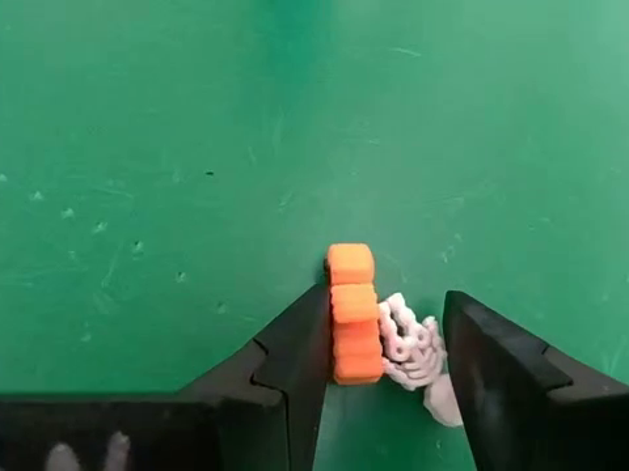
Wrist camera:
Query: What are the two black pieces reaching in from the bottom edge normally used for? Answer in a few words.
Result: Picking up and holding things
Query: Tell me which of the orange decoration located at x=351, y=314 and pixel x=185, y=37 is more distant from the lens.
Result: pixel x=185, y=37
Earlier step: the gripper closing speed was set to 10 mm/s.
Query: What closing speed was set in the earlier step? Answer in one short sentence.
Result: The closing speed was set to 10 mm/s.
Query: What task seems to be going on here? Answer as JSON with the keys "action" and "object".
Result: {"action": "pick up", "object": "small orange and whitish item"}
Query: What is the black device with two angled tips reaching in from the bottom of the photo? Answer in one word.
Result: Gripper
